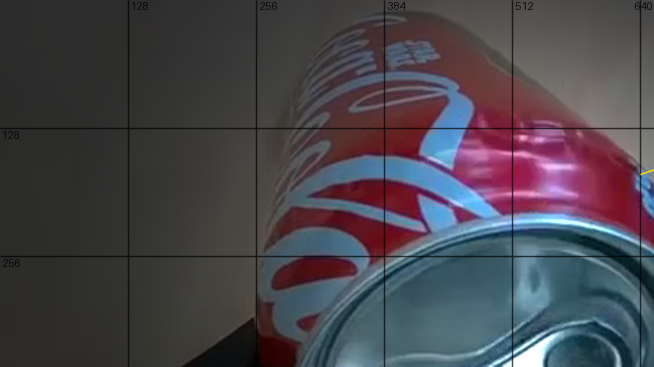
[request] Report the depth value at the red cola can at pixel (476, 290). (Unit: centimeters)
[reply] 6.7
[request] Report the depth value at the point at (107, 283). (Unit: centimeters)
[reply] 19.7
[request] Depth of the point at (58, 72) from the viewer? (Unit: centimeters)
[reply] 18.8
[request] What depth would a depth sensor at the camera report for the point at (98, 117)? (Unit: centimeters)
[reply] 19.0
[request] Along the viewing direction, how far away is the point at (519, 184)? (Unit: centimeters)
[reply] 6.3
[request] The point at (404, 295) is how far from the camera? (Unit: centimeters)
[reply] 6.7
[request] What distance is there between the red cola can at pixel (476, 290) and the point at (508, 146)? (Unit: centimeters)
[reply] 1.7
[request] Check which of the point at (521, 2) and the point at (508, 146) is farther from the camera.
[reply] point at (521, 2)
